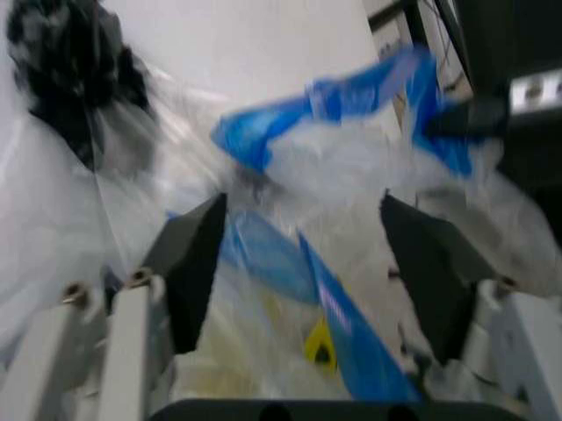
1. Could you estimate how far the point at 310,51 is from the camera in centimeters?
approx. 42.4 centimeters
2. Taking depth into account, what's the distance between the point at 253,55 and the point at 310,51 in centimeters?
approx. 11.3 centimeters
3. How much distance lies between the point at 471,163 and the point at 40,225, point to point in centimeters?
approx. 24.6 centimeters
